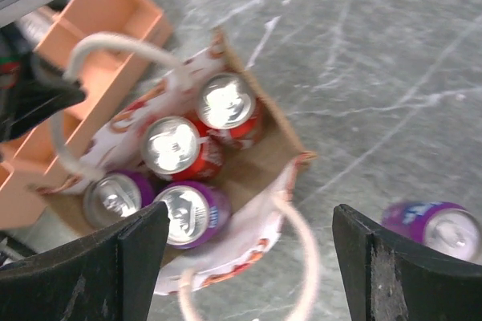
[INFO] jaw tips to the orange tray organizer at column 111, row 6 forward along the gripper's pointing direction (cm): 32
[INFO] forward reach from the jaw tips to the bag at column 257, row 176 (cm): 17
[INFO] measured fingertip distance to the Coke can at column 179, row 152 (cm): 17
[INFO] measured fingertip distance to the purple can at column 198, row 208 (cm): 15
